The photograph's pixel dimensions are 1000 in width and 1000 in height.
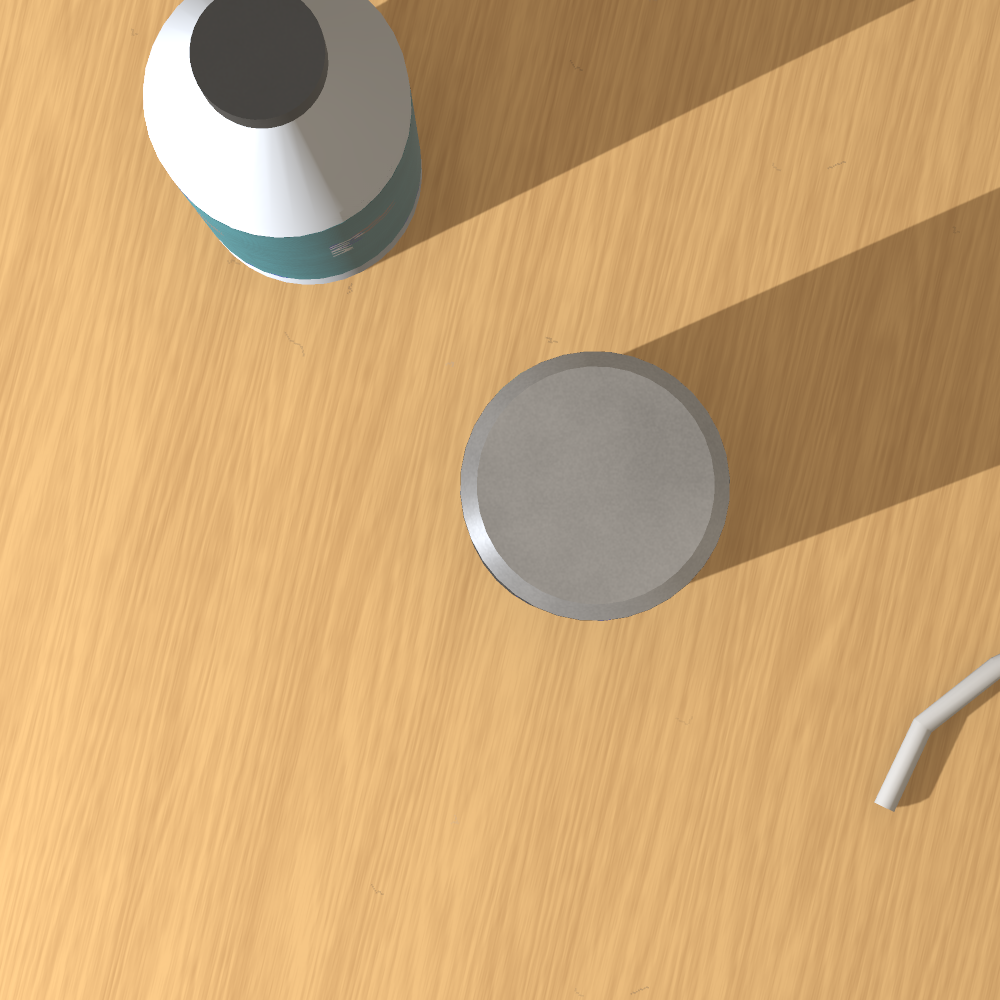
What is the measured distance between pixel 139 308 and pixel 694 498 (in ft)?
0.660

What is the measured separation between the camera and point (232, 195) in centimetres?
72.0

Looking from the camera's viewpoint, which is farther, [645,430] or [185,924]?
[185,924]

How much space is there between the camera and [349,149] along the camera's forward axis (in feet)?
2.343

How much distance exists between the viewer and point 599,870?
86.0cm

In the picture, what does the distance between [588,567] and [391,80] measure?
126 millimetres

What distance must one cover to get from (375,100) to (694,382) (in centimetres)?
18.1

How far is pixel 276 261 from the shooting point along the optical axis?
0.807 m

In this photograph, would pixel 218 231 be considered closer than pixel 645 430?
No

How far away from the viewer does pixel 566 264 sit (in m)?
0.865

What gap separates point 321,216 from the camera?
0.729 meters

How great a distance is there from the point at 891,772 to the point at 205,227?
24.8cm

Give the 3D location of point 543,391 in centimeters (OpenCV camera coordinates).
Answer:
(1.1, -2.6, 74.2)

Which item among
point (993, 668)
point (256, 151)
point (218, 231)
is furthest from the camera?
point (993, 668)

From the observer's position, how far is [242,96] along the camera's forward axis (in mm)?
672

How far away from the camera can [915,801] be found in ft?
2.825

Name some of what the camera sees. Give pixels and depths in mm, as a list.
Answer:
- bottle (288, 131): 696 mm

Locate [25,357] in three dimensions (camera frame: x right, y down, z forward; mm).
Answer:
(-135, -40, 864)
